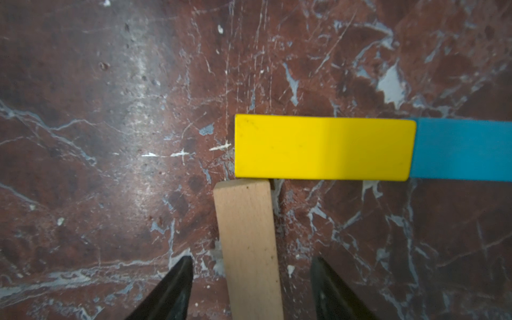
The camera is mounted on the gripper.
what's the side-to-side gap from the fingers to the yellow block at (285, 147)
1.7 cm right.

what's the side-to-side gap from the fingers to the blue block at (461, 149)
10.8 cm right.

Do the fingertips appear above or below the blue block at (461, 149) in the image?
Below.

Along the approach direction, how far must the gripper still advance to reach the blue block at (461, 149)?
2.4 cm.

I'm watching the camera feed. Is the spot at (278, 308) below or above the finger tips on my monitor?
Below.

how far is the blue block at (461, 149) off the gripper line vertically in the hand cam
5.1 cm up.

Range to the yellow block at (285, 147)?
9.1 cm.

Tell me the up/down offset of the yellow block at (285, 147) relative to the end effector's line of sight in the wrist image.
5.3 cm up.

